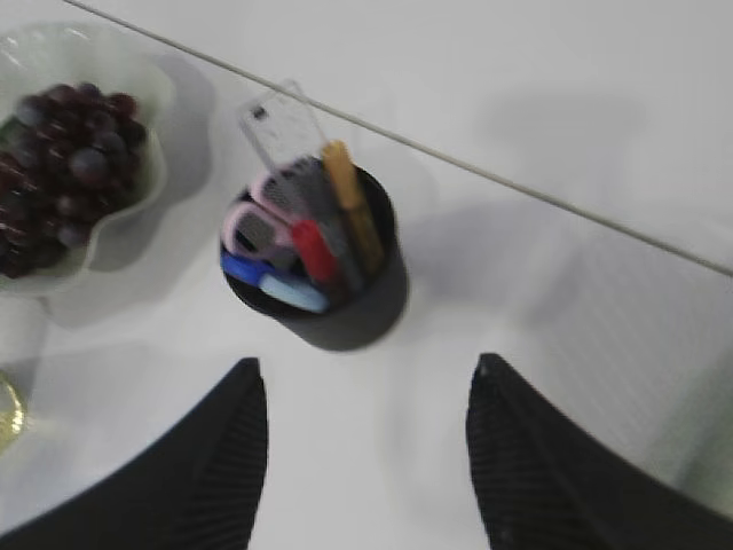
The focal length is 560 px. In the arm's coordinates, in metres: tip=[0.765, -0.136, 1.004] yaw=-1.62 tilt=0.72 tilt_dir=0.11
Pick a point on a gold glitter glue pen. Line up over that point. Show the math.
Gold glitter glue pen: pixel (337, 163)
Where the gripper would land: (410, 399)
Error right in the picture: about -0.023 m
Error up in the picture: about 0.096 m
Picture right, in the arm's axes = (cos(yaw), sin(yaw)) = (cos(-1.62), sin(-1.62)) = (-0.049, -0.999)
Picture up, in the arm's axes = (-sin(yaw), cos(yaw)) = (0.999, -0.049)
Move = error right * picture right + error up * picture up = -0.023 * (-0.049, -0.999) + 0.096 * (0.999, -0.049) = (0.097, 0.018) m
Goal = tip + move = (0.765, -0.136) + (0.097, 0.018) = (0.862, -0.118) m
Length of the move = sqrt(0.097^2 + 0.018^2) = 0.099 m
Lined up to begin with (within 0.02 m)? 0.099 >= 0.02, so no
